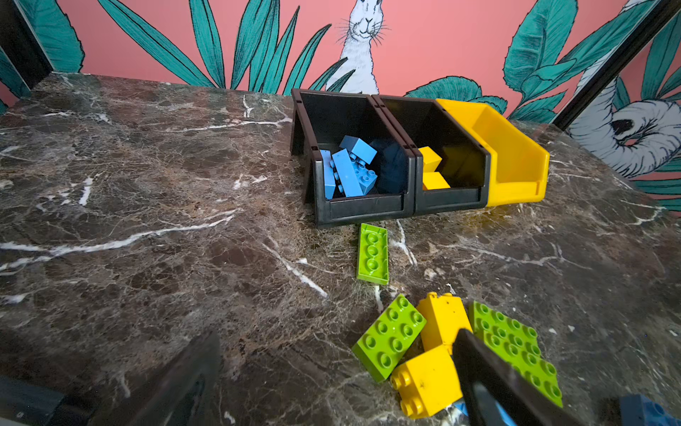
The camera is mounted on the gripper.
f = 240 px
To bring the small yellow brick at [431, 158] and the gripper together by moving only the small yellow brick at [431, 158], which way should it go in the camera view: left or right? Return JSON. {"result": "left"}
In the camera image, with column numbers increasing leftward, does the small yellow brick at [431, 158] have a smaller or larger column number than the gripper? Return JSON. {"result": "smaller"}
